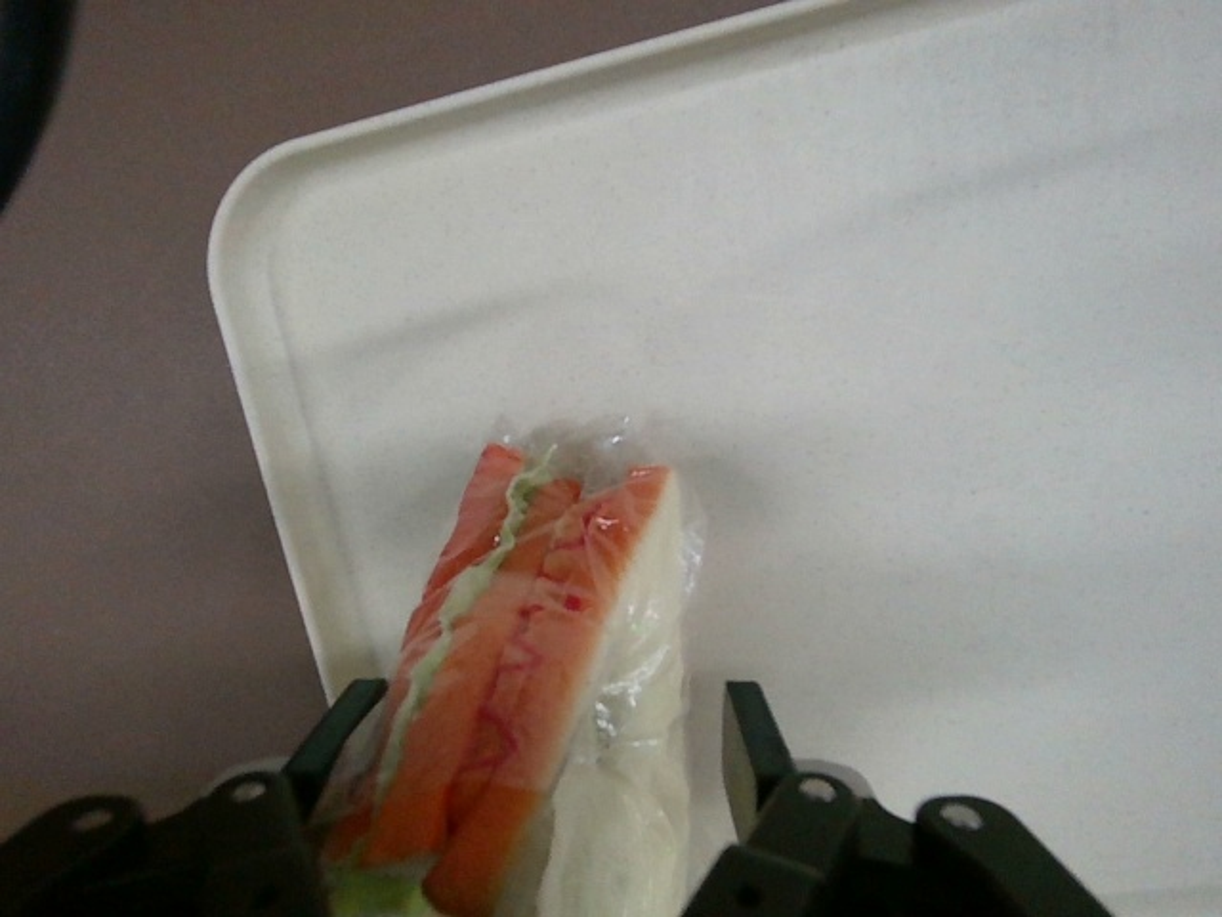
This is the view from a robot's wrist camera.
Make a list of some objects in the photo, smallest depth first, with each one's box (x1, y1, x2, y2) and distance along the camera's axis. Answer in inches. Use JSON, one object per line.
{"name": "plastic wrapped sandwich", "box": [319, 437, 699, 917], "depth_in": 4.9}
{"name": "white tray", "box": [210, 0, 1222, 913], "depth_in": 7.4}

